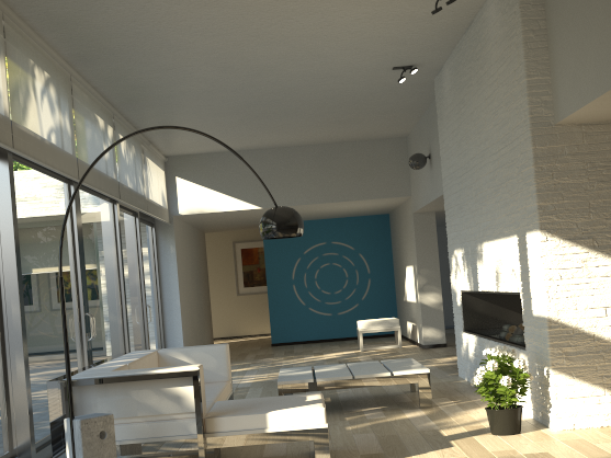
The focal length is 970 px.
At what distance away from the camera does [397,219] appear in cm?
1608

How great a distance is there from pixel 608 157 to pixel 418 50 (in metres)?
2.88

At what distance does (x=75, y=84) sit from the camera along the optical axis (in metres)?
8.39

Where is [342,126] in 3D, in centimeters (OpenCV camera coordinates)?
(48, -132, 1259)

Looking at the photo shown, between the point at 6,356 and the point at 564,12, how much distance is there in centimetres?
407

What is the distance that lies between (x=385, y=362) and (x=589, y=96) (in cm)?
385

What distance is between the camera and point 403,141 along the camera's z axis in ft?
46.0

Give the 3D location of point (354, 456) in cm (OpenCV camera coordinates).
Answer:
(30, 138, 584)

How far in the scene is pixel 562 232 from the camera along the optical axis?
623 cm

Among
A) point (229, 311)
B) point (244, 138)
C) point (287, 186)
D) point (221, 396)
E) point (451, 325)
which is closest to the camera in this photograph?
point (221, 396)

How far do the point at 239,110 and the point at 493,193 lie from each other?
13.5 ft

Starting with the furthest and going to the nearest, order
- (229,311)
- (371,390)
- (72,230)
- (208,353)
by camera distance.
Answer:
1. (229,311)
2. (371,390)
3. (72,230)
4. (208,353)

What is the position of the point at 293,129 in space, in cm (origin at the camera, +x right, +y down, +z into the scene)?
(-16, -127, 1253)

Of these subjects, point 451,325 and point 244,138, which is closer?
point 244,138

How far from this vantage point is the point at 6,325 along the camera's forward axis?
6.21m

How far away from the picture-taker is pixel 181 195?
14.0 m

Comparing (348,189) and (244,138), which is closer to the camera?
(244,138)

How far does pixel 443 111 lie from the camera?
9.61 m

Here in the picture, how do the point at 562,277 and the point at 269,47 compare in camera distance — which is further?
the point at 269,47

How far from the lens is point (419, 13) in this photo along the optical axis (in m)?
7.50

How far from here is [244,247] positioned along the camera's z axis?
69.6 ft

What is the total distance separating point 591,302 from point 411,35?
301cm

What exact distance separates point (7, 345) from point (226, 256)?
15.0 meters
